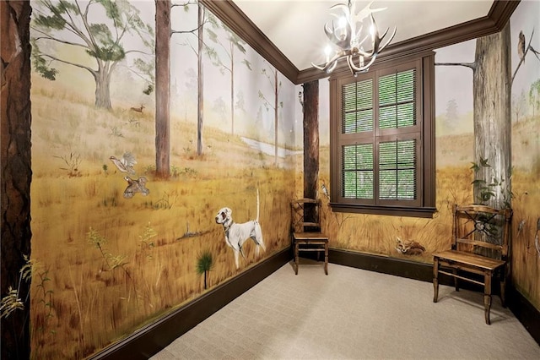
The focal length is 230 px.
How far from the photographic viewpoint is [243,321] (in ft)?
6.67

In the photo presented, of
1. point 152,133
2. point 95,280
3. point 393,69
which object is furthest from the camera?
point 393,69

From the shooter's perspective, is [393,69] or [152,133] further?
[393,69]

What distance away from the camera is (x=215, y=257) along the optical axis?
221 centimetres

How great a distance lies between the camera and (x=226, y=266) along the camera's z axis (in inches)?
92.2

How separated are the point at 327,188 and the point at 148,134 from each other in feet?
8.60

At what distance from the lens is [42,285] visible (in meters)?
1.16

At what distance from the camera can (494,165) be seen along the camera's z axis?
245 centimetres

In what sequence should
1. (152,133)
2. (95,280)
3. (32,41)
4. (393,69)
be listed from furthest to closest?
1. (393,69)
2. (152,133)
3. (95,280)
4. (32,41)

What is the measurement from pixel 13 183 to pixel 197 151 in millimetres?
1136

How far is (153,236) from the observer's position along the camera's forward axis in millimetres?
1674

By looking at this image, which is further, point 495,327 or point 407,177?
point 407,177

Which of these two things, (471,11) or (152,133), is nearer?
(152,133)

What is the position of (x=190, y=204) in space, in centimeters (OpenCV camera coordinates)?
(-69, 21, 194)

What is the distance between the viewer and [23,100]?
43.2 inches

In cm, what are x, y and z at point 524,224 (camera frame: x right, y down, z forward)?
(229, 40, 203)

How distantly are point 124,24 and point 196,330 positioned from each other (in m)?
2.37

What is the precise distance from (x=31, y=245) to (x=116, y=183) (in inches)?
19.4

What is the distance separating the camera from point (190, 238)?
1.95 metres

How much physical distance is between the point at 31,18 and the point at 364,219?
358 cm

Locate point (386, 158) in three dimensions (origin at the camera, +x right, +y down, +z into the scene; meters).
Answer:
(1.59, -0.29, 3.06)

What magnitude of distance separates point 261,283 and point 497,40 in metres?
3.84

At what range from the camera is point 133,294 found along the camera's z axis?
5.13 ft
